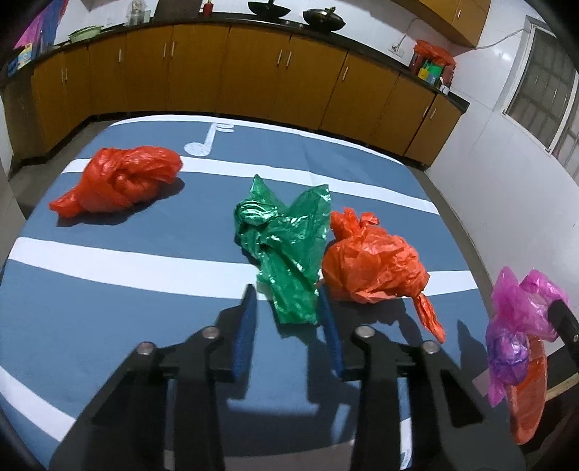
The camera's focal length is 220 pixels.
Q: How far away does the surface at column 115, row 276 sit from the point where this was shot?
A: About 0.119 metres.
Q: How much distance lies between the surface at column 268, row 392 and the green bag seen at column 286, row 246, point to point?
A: About 0.086 metres.
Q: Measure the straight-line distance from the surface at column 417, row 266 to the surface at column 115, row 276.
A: About 0.205 metres.
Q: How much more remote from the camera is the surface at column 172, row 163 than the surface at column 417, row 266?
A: About 0.040 metres.
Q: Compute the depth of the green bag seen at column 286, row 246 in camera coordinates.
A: About 0.124 metres.
